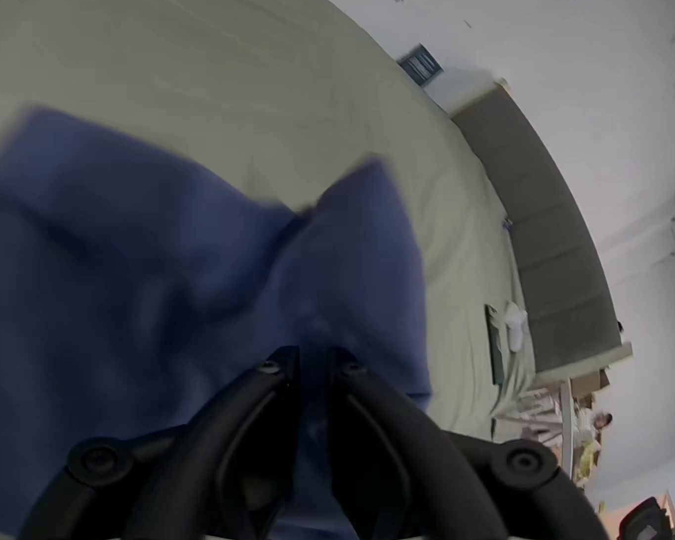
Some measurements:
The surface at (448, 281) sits 40 centimeters from the camera.
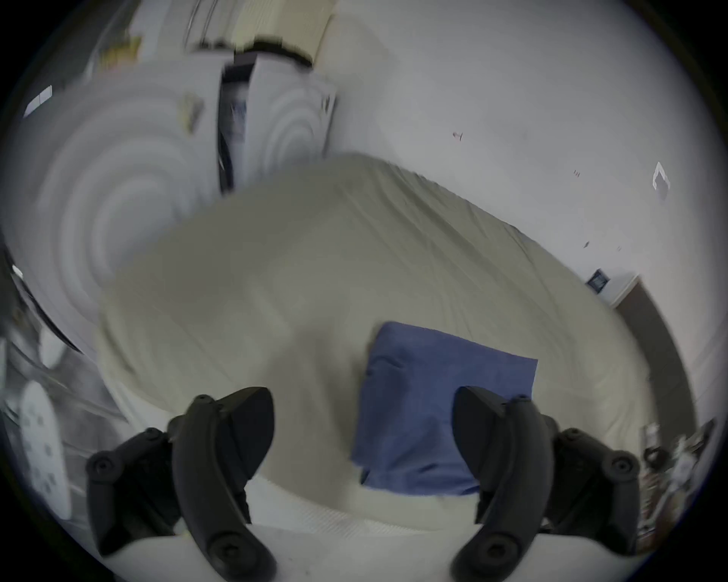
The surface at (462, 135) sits 78 centimeters from the camera.
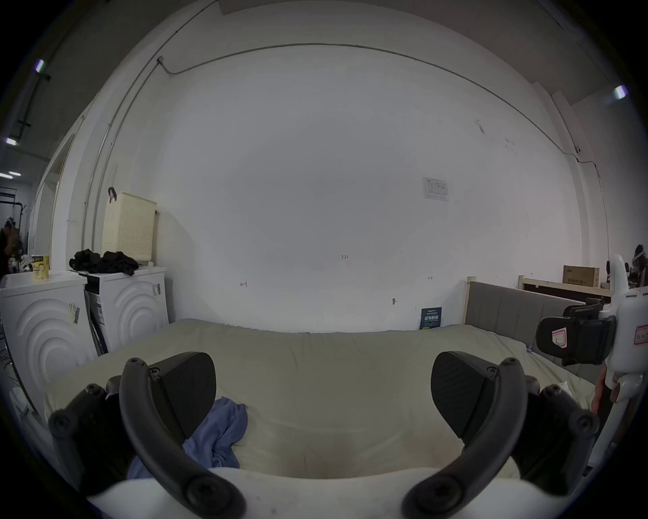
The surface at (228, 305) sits 117 centimeters from the camera.
